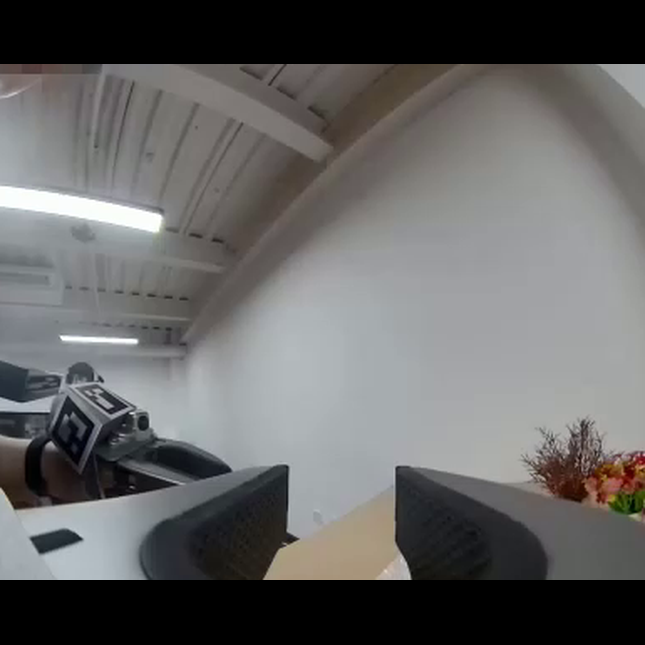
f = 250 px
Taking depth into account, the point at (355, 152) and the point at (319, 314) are 1.07 m apart.
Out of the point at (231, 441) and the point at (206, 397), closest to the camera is the point at (231, 441).
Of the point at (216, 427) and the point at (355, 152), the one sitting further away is the point at (216, 427).
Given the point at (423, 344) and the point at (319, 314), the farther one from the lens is the point at (319, 314).
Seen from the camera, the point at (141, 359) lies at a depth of 4.36 m.
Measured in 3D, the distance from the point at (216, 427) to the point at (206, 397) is 0.51 m.
